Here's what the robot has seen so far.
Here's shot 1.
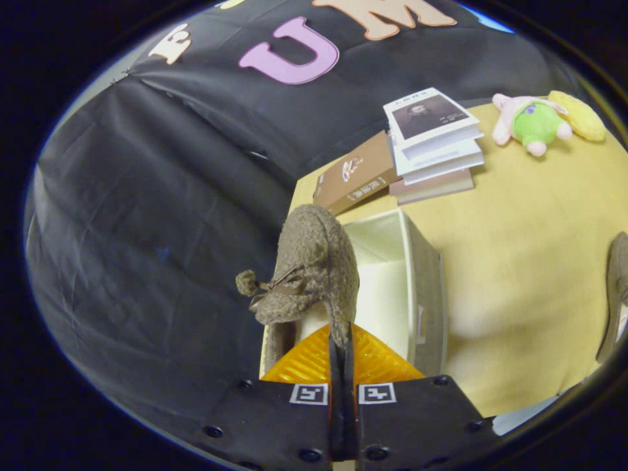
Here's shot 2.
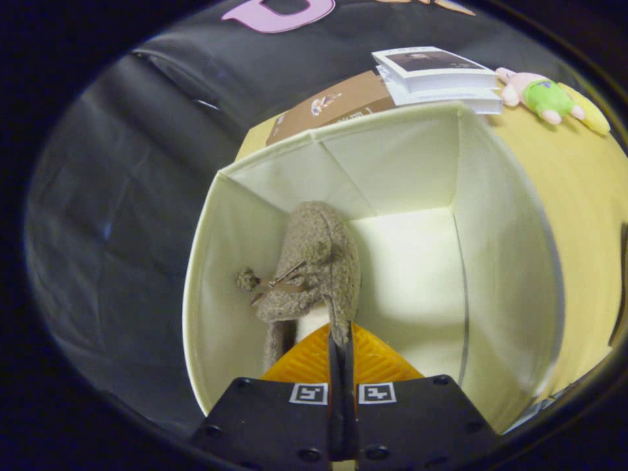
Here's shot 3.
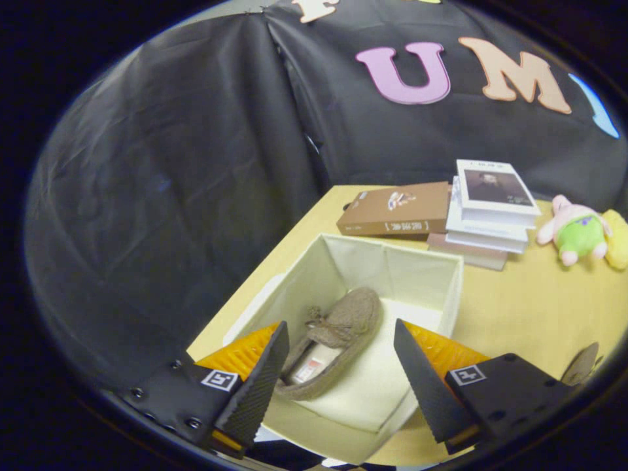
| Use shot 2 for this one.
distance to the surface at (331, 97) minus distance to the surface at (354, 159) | 18.0 cm |
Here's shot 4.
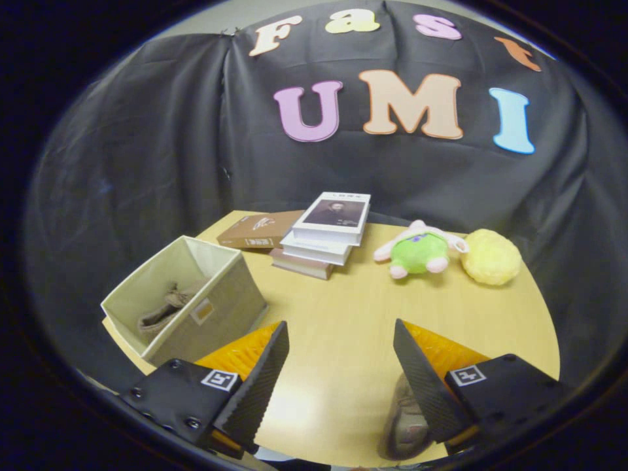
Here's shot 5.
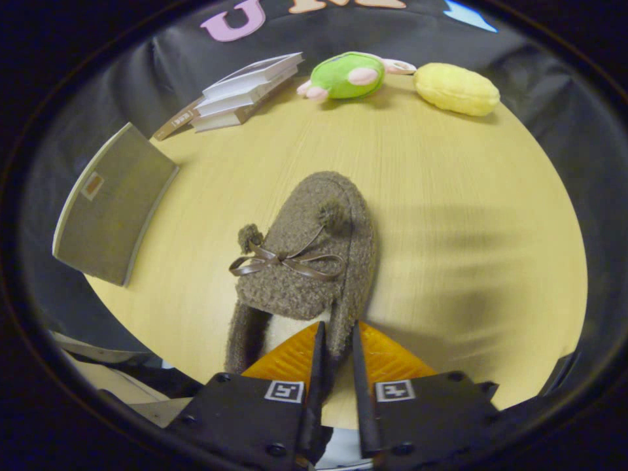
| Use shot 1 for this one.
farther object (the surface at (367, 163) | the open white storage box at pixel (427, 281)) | the surface at (367, 163) |
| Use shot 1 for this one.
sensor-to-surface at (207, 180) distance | 73.6 cm |
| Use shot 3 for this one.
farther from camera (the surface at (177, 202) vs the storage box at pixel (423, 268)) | the surface at (177, 202) |
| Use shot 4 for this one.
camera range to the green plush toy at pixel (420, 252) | 42.1 cm |
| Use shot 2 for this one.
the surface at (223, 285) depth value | 16.9 cm |
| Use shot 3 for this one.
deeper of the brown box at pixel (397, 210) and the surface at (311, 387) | the brown box at pixel (397, 210) |
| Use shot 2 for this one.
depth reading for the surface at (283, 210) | 24.9 cm |
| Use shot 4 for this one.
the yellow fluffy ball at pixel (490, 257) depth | 36.8 cm |
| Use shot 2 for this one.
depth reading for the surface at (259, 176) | 19.2 cm |
